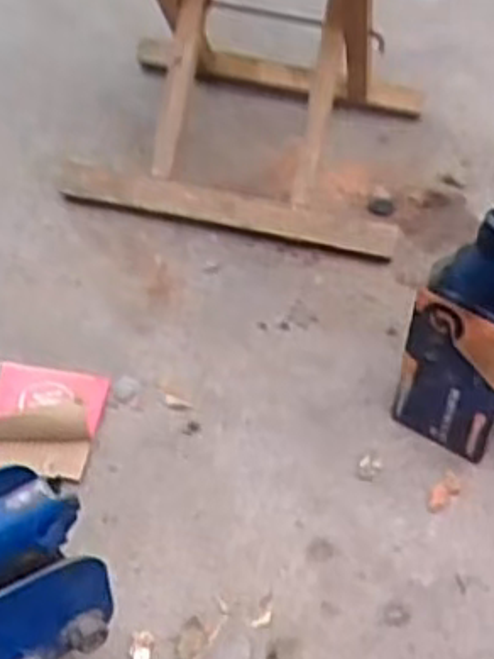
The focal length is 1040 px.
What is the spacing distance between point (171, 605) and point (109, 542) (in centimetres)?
6.2

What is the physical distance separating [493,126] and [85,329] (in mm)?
507

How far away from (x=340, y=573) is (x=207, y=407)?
0.169 metres

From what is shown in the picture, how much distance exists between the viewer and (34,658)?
0.559 metres

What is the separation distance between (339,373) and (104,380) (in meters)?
0.180

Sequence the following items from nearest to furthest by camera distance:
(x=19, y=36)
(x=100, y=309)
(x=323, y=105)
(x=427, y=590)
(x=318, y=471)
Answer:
1. (x=427, y=590)
2. (x=318, y=471)
3. (x=100, y=309)
4. (x=323, y=105)
5. (x=19, y=36)

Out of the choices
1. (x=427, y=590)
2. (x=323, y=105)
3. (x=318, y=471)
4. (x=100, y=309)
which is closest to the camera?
(x=427, y=590)

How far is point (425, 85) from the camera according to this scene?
112.2cm

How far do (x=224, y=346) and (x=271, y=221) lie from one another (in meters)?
0.137

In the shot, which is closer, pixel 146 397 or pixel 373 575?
pixel 373 575

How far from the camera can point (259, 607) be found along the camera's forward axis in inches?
25.62

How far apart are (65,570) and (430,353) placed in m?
0.303

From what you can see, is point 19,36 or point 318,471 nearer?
point 318,471

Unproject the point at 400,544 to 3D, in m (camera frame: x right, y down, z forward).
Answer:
(0.104, 0.146, 0.690)

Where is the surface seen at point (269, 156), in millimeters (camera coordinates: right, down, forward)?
(23, -167, 1023)

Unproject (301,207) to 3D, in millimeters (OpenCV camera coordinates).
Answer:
(48, -104, 898)

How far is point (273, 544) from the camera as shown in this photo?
68.5 cm

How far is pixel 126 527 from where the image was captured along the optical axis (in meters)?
0.695

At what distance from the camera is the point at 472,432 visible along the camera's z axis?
0.722m

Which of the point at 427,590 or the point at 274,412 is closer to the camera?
the point at 427,590

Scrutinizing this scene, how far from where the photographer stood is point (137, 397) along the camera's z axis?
775mm

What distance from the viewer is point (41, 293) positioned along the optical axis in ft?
2.814

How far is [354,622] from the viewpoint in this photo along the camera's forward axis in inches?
25.47
